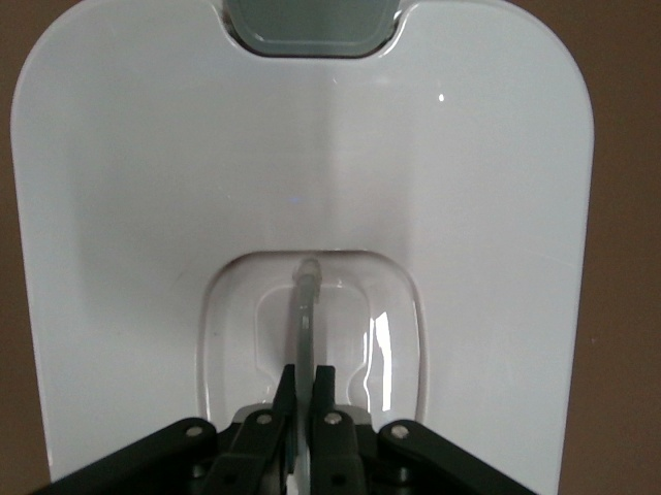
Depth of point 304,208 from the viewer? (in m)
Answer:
0.158
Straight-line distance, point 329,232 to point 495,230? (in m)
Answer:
0.067
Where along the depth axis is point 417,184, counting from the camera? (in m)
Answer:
0.157
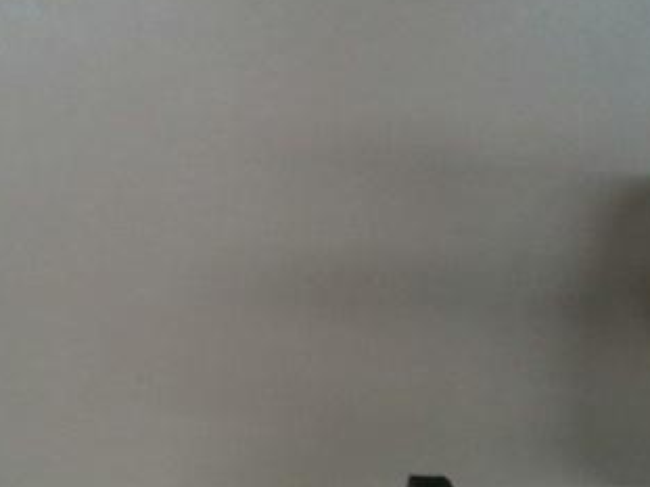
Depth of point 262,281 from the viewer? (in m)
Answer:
0.634
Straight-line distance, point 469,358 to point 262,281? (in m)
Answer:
0.177
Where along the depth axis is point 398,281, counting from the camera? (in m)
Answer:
0.647
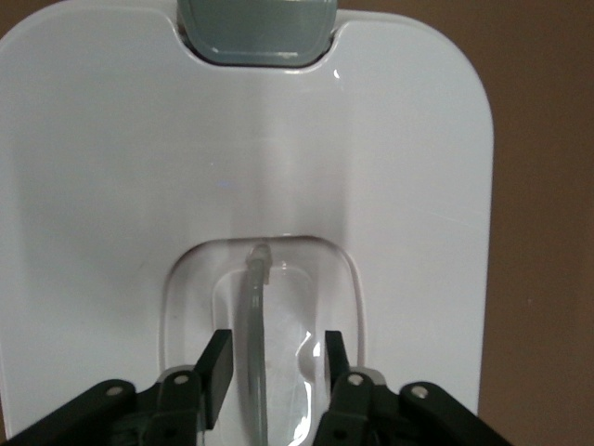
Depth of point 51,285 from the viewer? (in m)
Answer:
0.154
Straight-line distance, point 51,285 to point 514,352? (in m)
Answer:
0.408
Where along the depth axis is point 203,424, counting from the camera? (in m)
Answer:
0.113
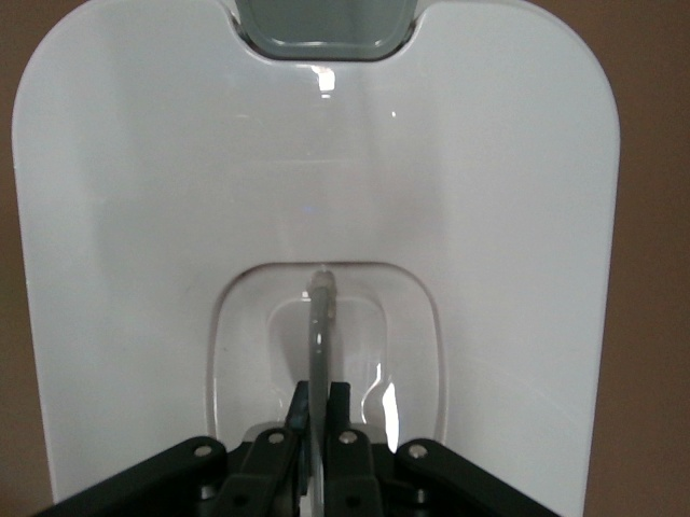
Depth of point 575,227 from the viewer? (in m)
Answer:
0.165
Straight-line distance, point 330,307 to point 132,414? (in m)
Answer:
0.094
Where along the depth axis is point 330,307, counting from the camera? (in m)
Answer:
0.159
